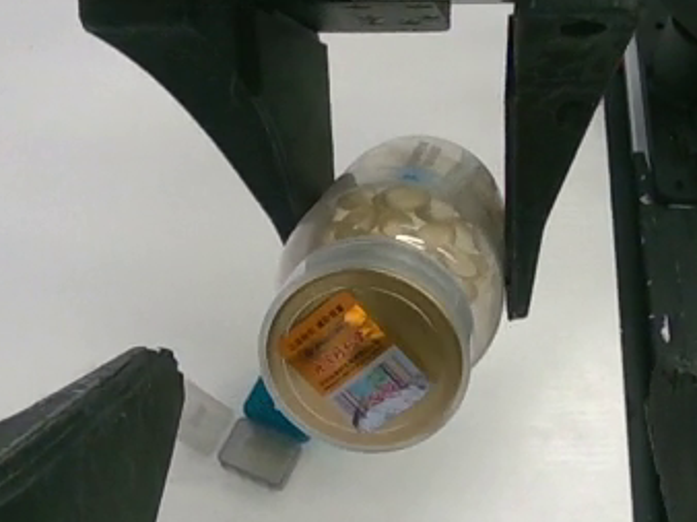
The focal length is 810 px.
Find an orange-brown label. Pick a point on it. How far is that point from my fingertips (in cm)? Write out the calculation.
Where the fingertips would meet: pixel (412, 372), depth ≈ 14.9 cm
Orange-brown label: pixel (339, 339), depth ≈ 15.2 cm
Forward = object depth - fingertip depth = 15.2 - 14.9 = 0.3 cm
Right of the fingertips ≈ -1.4 cm
Down from the fingertips ≈ -0.6 cm
Straight-line distance = √(forward² + right² + down²) = √(0.3² + (-1.4)² + (-0.6)²) = 1.6 cm
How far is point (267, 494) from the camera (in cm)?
43.9
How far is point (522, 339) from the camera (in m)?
0.483
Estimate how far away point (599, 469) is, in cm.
44.5
